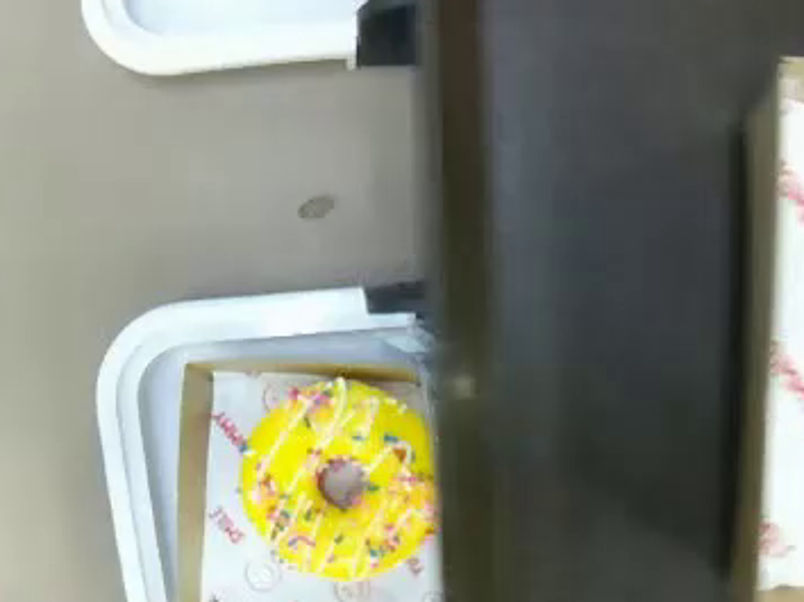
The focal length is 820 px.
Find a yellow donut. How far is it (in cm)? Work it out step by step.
Position in the image: (339, 457)
Opposite edges: (314, 384), (363, 578)
Span in pixels = √((363 - 314)² + (578 - 384)²) = 200 px
Physical span ≈ 9.1 cm
Distance = focal length × physical span / span in pixels = 820 × 9.1 / 200 = 37.3 cm
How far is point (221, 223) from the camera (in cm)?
37.1
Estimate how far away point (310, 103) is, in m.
0.365
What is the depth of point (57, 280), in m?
0.366
